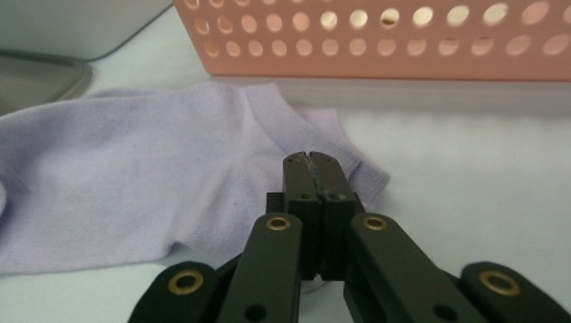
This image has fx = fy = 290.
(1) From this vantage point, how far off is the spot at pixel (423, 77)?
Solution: About 6.4in.
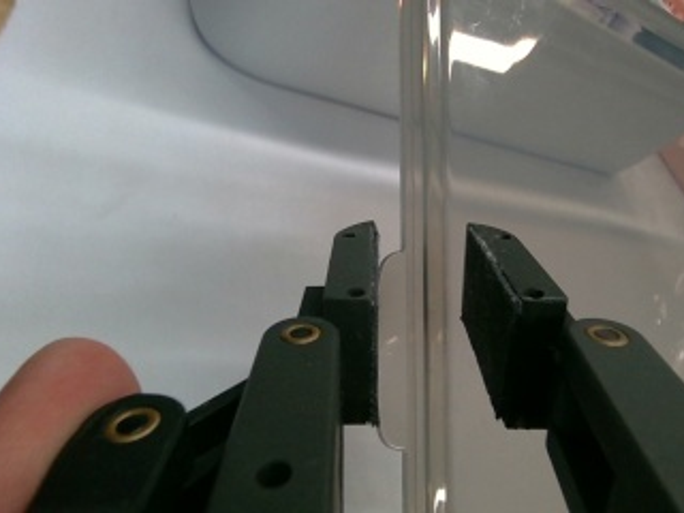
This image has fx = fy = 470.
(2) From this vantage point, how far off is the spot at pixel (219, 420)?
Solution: About 2.6in.
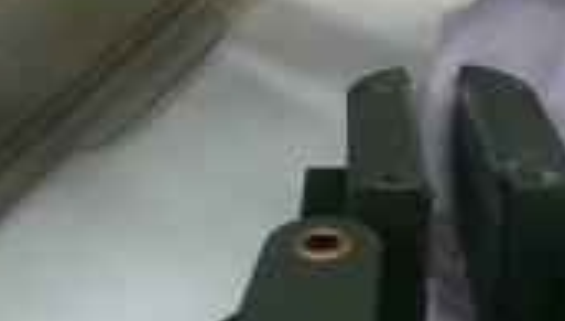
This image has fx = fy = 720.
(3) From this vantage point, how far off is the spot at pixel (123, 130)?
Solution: About 6.3in.
